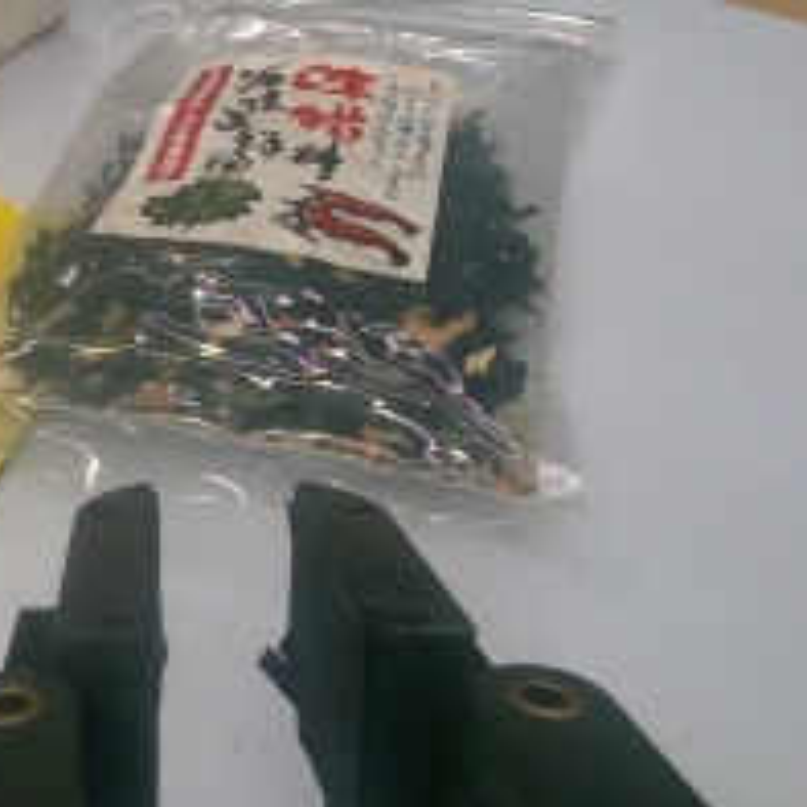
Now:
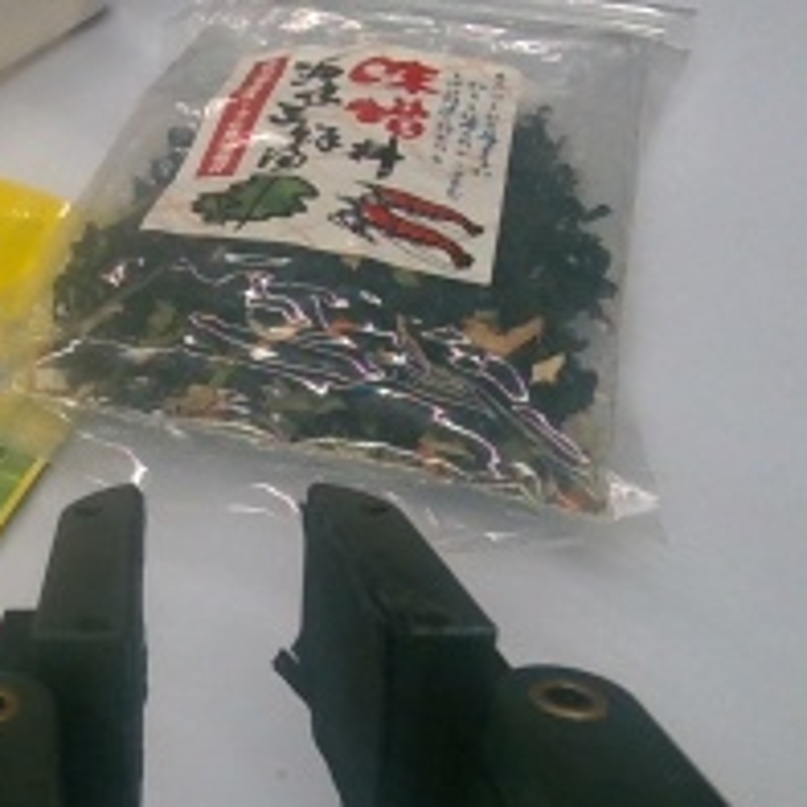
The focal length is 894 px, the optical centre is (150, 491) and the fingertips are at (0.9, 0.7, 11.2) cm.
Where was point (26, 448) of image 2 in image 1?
out of view
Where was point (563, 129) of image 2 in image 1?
[495, 132]
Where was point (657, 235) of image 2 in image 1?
[582, 233]
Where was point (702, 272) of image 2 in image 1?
[625, 267]
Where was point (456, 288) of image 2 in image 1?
[394, 285]
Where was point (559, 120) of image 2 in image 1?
[492, 125]
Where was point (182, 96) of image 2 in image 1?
[131, 103]
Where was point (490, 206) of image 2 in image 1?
[425, 206]
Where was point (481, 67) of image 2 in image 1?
[417, 74]
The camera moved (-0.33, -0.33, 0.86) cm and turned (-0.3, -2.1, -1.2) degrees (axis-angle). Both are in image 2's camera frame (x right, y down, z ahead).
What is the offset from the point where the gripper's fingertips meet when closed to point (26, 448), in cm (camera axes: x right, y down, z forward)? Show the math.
Same point in image 1: out of view, so can't triangulate
Estimated depth ≈ 24.9 cm
Right of the camera = (x − centre x) × depth / focal length = (26 − 150) × 24.9 / 894 = -3.5 cm
Down from the camera = (y − centre y) × depth / focal length = (448 − 491) × 24.9 / 894 = -1.2 cm
Offset = (right, down, depth) − fingertips = (-3.5, -1.2, 24.9) − (0.9, 0.7, 11.2) = (-4.4, -1.9, 13.7) cm
Would the fingertips close on that exact spot? no
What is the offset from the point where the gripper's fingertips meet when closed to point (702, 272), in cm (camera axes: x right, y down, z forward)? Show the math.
Same point in image 1: (625, 267)
Lens distortion: small
Corrected for the turn = (625, 267) rotated by (0.3, 2.1, 1.2) degrees = (673, 268)
Disparity in x = 673 − 702 = -29 px
Pixels from centre = 673 − 150 = 523 px
Depth = (focal length × move right − pixels from centre × move ahead) / disparity = (894 × (-0.33) − 523 × 0.86) / (-29) = (-295.02 − 449.78) / (-29) = -744.8 / (-29) = 25.7 cm
Right of the camera ≈ 16.0 cm
Down from the camera ≈ -6.4 cm
Offset = (right, down, depth) − fingertips = (16.0, -6.4, 25.7) − (0.9, 0.7, 11.2) = (15.1, -7.1, 14.5) cm
Would the fingertips close on that exact spot? no
